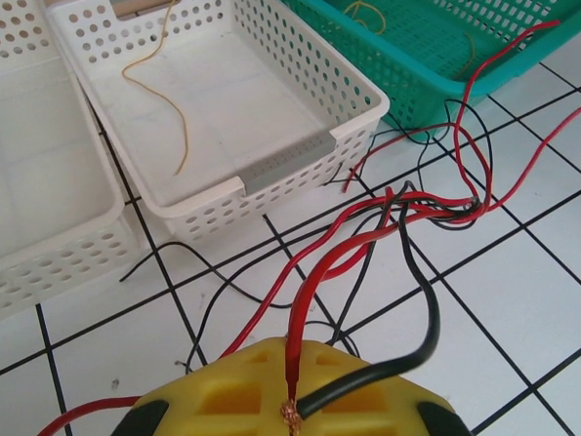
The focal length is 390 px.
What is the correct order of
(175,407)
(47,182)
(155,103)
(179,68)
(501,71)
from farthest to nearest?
(179,68) > (155,103) > (47,182) > (501,71) > (175,407)

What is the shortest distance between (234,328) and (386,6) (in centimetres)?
47.3

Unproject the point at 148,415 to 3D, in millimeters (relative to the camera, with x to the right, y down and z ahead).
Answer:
(-22, 31, 60)

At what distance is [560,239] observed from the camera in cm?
34.6

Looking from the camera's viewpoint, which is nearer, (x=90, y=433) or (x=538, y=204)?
(x=90, y=433)

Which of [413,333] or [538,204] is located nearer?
[413,333]

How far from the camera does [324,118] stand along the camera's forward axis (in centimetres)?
40.6

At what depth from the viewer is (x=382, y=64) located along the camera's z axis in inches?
13.64

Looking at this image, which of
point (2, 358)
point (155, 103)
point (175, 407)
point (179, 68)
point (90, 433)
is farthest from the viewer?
point (179, 68)

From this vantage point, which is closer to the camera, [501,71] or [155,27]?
[501,71]

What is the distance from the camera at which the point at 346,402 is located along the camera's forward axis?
0.07 metres

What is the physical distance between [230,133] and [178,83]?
100 millimetres

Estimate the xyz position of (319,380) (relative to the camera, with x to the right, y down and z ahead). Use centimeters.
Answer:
(0.5, 3.0, 7.2)

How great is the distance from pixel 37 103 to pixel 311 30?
1.011 ft

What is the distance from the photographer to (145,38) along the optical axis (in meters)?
0.44

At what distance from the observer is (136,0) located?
1.351 feet

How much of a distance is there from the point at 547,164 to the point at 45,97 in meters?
0.54

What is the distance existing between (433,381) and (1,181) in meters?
0.42

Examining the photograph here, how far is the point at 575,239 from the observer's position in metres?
0.35

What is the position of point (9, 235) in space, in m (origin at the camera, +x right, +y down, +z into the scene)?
(-0.249, 0.016, 0.333)

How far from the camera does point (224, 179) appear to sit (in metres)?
0.37

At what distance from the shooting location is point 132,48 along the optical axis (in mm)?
441

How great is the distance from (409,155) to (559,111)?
0.625 feet
